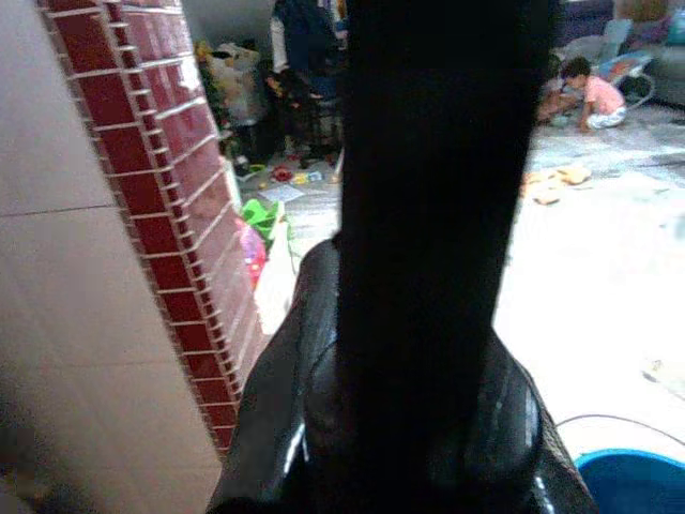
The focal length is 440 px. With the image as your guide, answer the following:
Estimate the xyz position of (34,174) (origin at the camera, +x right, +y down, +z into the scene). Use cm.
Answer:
(-35.1, -9.3, 49.4)

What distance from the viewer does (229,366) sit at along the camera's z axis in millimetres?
606

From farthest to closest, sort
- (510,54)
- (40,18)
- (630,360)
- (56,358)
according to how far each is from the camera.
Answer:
1. (630,360)
2. (56,358)
3. (40,18)
4. (510,54)

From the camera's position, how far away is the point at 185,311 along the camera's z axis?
0.563m

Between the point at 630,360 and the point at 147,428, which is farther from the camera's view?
the point at 630,360

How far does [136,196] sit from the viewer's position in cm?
49.0

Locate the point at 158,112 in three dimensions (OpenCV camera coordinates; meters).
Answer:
(-0.199, -0.153, 0.466)

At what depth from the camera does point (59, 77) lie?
43.4 cm

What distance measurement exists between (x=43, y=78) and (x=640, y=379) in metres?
1.282

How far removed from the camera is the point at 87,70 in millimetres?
427

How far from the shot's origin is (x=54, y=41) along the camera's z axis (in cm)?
41.8

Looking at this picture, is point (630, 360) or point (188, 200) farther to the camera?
point (630, 360)

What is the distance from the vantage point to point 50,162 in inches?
19.06

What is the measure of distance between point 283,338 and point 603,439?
3.619 feet

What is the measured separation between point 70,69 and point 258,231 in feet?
2.186

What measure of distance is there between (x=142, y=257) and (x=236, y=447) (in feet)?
1.701

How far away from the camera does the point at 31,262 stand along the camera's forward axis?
557 millimetres

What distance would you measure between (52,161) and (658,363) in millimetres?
1261

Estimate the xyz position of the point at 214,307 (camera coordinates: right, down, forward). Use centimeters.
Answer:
(-16.8, 6.6, 56.3)

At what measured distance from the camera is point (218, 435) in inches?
26.68

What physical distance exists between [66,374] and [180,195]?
36.7cm

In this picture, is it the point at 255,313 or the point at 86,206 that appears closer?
the point at 86,206

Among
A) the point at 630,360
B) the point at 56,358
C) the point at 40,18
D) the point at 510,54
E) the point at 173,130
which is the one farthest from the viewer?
the point at 630,360
